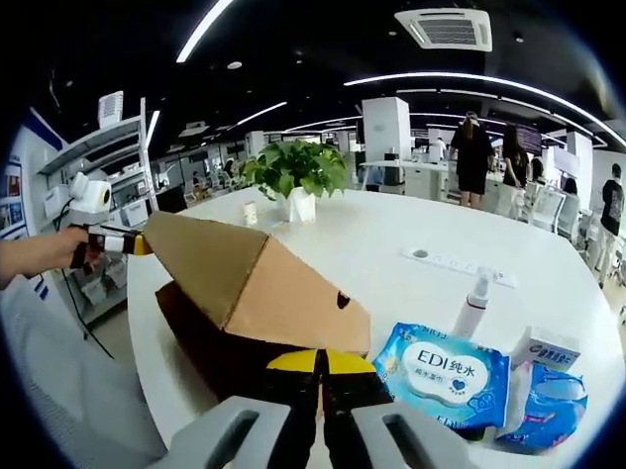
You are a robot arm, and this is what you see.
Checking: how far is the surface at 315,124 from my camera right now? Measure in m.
5.70 m

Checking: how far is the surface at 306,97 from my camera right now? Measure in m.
4.48 m

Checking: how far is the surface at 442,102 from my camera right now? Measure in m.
4.34 m

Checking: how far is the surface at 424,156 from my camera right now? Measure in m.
4.35 m

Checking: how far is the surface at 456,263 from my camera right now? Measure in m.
0.40 m

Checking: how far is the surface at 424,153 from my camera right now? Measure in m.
4.40 m

